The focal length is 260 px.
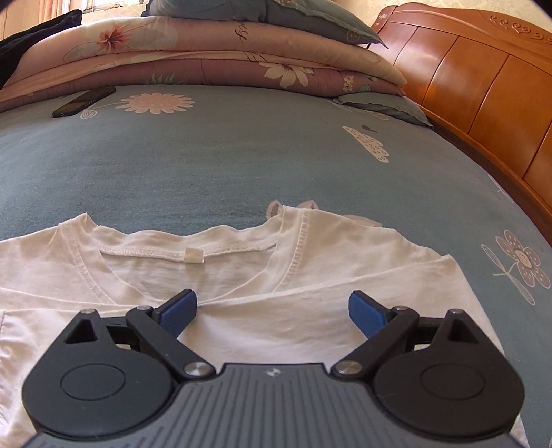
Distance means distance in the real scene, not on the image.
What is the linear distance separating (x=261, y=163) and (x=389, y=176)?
188 millimetres

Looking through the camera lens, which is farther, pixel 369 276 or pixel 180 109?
pixel 180 109

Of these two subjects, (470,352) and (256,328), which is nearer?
(470,352)

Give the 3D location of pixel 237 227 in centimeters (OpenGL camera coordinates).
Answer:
(-2.8, 0.4, -20.2)

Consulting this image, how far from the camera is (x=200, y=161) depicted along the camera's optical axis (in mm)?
267

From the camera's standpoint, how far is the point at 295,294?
0.162m

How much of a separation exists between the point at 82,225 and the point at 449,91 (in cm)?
108.2

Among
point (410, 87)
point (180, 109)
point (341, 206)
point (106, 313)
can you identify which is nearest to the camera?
point (106, 313)

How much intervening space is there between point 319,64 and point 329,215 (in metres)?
0.634

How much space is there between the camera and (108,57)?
0.422 metres

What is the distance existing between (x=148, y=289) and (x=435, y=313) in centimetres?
20.5

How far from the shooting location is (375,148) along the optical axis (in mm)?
411

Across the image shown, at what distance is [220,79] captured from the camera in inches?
22.16

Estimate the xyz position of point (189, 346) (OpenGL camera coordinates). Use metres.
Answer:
(-0.045, -0.062, -0.124)

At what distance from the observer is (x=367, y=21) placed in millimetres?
1196

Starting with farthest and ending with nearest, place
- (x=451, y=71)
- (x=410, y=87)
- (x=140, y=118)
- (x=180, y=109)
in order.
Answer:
(x=410, y=87) → (x=451, y=71) → (x=180, y=109) → (x=140, y=118)

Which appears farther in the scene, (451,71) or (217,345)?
(451,71)

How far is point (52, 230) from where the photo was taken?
149mm

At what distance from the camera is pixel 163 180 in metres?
0.230

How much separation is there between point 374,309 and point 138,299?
13.2cm

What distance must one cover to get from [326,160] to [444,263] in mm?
198

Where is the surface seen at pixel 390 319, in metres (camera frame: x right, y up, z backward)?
(0.051, -0.038, -0.099)

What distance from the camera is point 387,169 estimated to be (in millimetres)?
356
